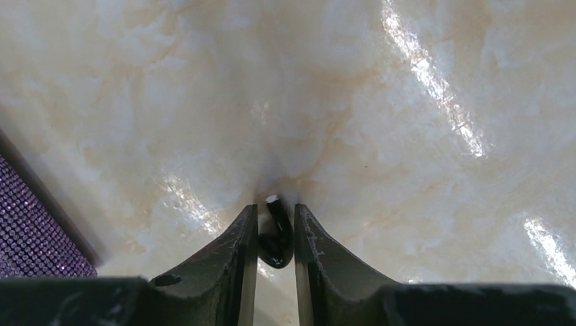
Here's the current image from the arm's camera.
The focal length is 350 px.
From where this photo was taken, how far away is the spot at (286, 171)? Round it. 0.15 m.
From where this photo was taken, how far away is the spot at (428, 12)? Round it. 0.12 m.
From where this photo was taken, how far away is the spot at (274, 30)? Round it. 0.12 m.
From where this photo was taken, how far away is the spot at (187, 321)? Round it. 0.05 m.
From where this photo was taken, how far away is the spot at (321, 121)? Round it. 0.14 m.
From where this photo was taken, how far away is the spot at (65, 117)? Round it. 0.15 m.
